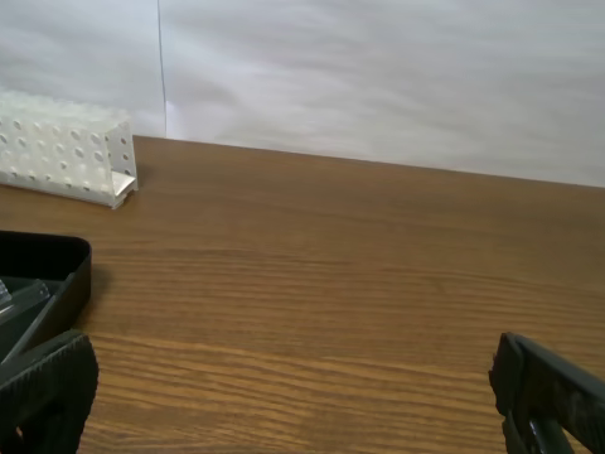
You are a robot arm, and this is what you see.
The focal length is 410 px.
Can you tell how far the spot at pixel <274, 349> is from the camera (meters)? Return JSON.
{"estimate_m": 0.316}

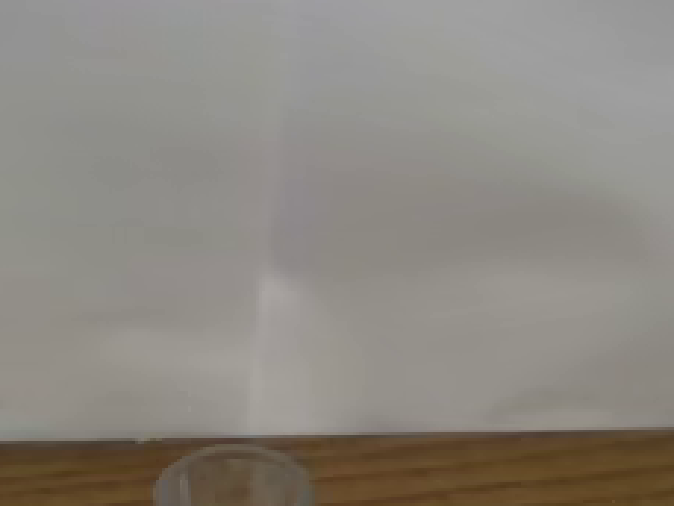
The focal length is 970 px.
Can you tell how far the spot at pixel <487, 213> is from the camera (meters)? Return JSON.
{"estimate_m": 0.279}

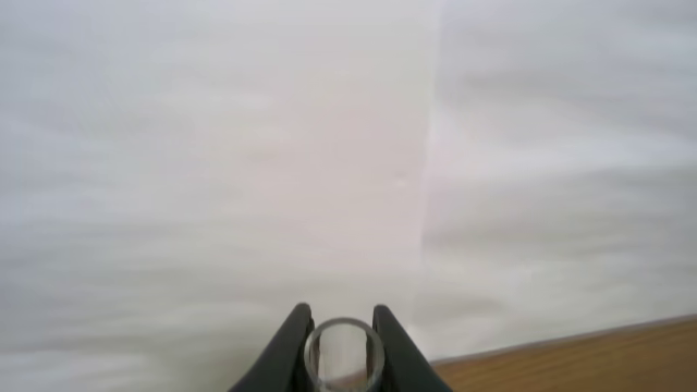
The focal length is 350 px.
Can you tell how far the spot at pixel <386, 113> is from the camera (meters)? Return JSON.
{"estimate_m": 0.268}

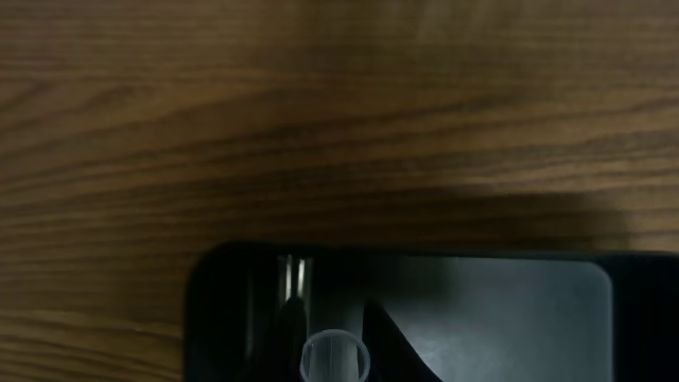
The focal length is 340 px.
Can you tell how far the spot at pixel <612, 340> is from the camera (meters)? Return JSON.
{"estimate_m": 0.152}

